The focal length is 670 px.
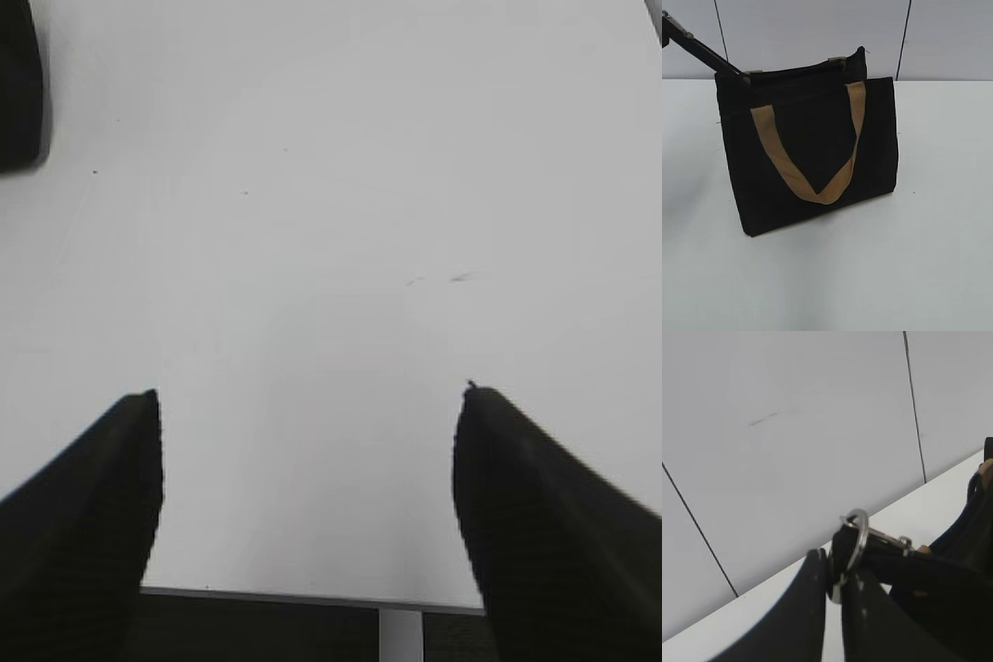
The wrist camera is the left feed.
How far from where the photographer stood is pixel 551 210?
410 millimetres

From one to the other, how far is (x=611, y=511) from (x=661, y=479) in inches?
10.96

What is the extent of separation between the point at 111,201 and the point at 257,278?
0.105 m

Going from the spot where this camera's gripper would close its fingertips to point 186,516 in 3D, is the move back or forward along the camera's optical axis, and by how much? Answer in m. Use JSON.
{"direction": "forward", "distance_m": 0.189}

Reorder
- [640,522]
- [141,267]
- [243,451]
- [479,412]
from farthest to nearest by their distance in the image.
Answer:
[141,267] > [243,451] > [479,412] > [640,522]

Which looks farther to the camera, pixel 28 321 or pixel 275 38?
pixel 275 38

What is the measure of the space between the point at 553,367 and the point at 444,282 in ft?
0.242

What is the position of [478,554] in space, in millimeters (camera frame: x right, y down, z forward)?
(24, 36, 112)

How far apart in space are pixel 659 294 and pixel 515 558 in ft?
1.085

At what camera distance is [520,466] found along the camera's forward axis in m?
0.093

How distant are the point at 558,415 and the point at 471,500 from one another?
24.7 centimetres

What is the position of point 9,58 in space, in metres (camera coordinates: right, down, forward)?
(-0.187, -0.158, 0.387)

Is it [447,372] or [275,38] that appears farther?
[275,38]

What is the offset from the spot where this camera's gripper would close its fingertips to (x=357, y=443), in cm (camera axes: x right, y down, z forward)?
(1.6, 3.4, 20.9)

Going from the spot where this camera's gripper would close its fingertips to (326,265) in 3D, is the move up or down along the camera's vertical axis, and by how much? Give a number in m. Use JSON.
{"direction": "up", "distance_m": 0.058}

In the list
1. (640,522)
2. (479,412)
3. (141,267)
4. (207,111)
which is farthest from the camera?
(207,111)

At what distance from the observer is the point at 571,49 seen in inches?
19.16

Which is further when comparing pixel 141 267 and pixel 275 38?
pixel 275 38

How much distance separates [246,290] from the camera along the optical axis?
14.70 inches

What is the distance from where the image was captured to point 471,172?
1.389 feet

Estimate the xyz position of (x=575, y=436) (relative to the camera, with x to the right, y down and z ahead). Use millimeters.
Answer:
(120, 51, 337)

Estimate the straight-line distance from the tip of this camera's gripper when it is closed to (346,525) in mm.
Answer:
201

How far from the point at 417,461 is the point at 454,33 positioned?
32.8cm

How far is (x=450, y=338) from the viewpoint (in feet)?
1.189

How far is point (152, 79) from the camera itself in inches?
18.04

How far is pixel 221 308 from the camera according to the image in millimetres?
367

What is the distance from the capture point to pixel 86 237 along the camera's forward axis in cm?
38.9
